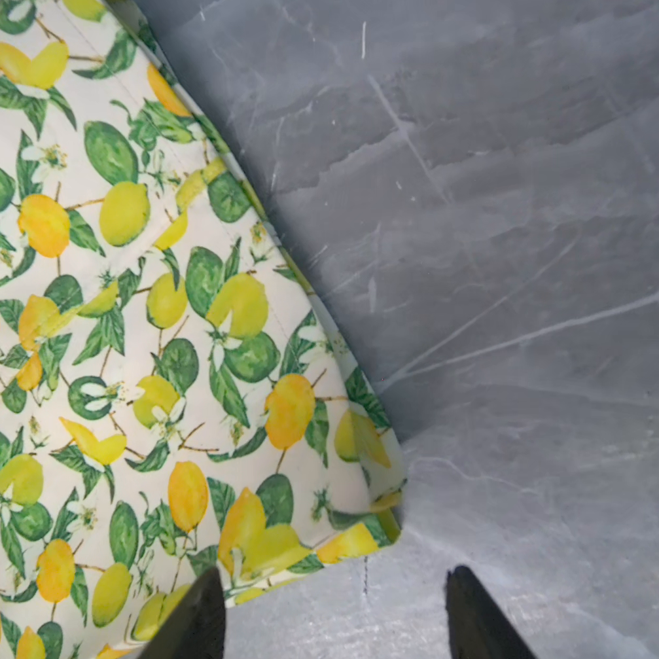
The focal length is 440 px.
> From the wrist camera view, is the lemon skirt located at 72,411 on the gripper's left side?
[A] No
[B] Yes
[B]
> By how much should the gripper move forward to bring its tips level with the lemon skirt located at 72,411?
[A] 60 millimetres
[B] 215 millimetres
[C] 140 millimetres
[D] 91 millimetres
[D]
